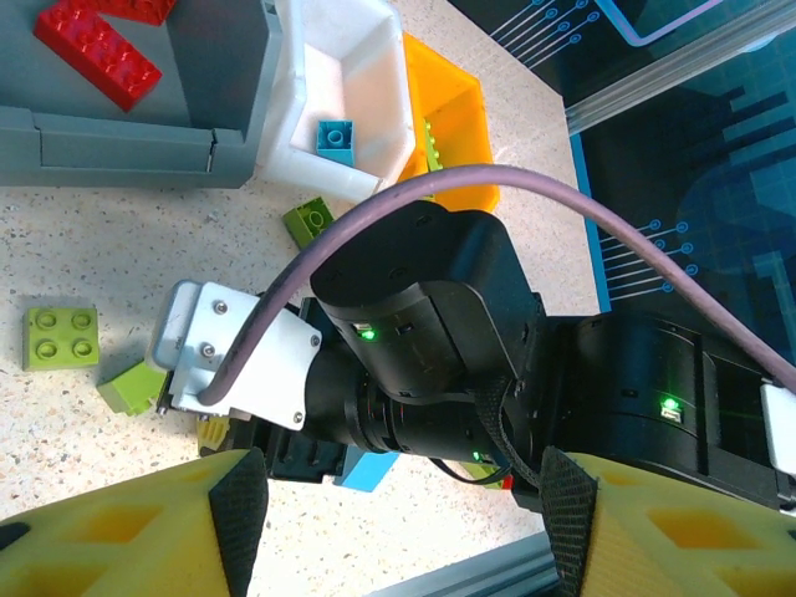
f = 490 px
**Determine the vertical component, in the gripper camera image, of the red lego seen at 70,27's offset from the gripper's pointing line.**
up: 87 millimeters

**how much further forward from the gripper tips to the lime green square brick seen at 62,336**
about 148 millimeters

**How far should the hand move laterally to line up with the lime green square brick seen at 62,336?**
left: 184 millimeters

**Test item: indicate whether the red lego seen at 70,27 is located left or right of the gripper.**
left

**how far in front of the tool tip is the red lego seen at 70,27, along the approach**
about 265 millimeters

